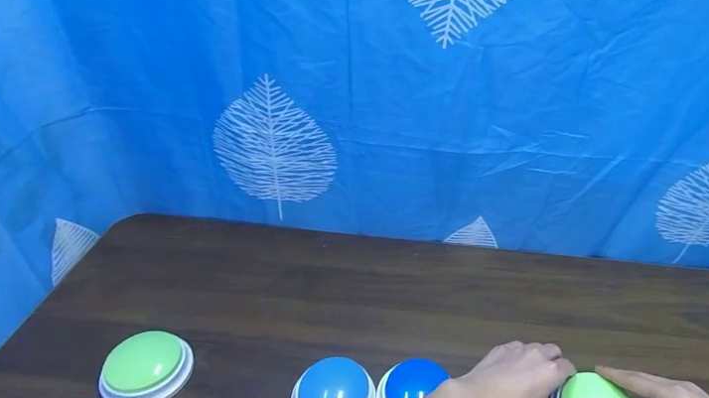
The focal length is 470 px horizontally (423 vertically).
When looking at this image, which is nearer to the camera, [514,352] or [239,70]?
[514,352]

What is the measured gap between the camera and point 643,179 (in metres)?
0.591

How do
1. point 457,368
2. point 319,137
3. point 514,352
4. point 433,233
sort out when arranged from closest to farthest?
point 514,352
point 457,368
point 319,137
point 433,233

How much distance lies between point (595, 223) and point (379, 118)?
0.365 meters

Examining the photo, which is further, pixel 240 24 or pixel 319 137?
pixel 319 137

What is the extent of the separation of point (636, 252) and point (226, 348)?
1.966ft

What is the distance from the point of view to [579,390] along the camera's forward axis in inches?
18.88

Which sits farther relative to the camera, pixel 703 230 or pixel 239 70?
pixel 703 230

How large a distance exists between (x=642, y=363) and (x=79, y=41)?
78.7 centimetres

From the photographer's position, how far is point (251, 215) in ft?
2.431

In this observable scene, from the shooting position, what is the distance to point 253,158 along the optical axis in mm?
643

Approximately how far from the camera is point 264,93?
56.5 cm

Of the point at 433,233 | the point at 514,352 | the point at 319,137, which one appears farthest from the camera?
the point at 433,233

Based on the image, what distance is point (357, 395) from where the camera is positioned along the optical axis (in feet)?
1.668

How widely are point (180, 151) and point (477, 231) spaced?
17.31 inches

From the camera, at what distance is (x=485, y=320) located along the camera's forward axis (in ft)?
1.931

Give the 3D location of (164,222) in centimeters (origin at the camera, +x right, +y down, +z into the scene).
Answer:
(-28.3, 3.6, 75.7)

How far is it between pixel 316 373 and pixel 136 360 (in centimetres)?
18.3

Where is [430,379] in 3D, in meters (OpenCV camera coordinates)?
(0.084, 0.214, 0.516)

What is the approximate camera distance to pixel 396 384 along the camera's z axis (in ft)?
1.691

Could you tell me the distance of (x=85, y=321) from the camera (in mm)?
604

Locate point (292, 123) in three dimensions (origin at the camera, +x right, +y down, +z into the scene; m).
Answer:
(-0.076, -0.107, 0.592)

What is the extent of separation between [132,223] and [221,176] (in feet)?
0.576
